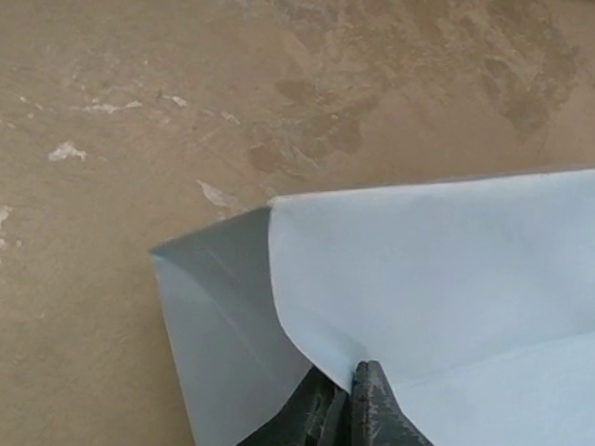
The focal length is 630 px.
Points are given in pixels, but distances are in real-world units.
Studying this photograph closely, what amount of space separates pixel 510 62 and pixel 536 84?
0.82 inches

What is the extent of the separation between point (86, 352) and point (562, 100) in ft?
0.951

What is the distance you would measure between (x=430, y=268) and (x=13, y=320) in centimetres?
16.7

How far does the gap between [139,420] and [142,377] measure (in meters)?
0.017

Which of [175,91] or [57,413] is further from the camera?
[175,91]

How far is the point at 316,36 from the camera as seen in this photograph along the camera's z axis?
0.311m

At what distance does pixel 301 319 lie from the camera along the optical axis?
0.145 metres

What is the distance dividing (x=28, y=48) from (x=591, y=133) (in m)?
0.299

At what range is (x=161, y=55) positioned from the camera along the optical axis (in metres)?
0.284

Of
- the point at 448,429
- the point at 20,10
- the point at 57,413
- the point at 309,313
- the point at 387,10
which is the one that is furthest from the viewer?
the point at 387,10

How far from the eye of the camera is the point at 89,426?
246 millimetres

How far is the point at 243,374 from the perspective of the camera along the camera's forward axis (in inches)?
7.29

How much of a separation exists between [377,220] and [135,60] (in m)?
0.171

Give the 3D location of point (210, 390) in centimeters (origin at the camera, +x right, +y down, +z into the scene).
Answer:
(-2.7, 5.4, 20.1)

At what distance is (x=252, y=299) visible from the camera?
0.557ft

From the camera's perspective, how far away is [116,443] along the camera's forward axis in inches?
9.75

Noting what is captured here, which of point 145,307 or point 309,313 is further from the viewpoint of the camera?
point 145,307

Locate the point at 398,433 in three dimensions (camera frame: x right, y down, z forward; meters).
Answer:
(0.016, 0.033, 0.093)

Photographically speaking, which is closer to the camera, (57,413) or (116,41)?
(57,413)

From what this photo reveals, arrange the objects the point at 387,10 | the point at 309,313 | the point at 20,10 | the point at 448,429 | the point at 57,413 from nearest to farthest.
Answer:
the point at 309,313 < the point at 448,429 < the point at 57,413 < the point at 20,10 < the point at 387,10

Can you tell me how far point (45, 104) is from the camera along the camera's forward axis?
0.867 ft

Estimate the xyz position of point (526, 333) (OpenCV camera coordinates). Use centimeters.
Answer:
(6.7, 3.3, 17.5)

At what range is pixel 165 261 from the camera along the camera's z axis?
200 mm
